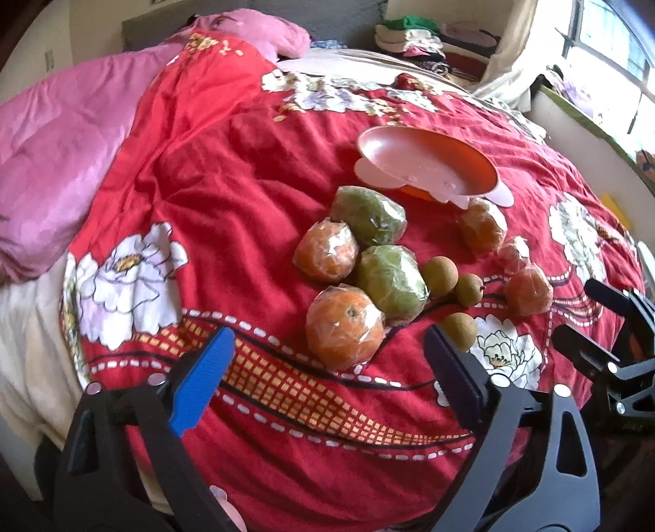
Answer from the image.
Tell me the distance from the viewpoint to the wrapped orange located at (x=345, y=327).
about 4.4 inches

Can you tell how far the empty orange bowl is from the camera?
about 10.0 inches

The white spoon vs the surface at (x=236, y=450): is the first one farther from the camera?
can't see any white spoon

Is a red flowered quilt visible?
yes

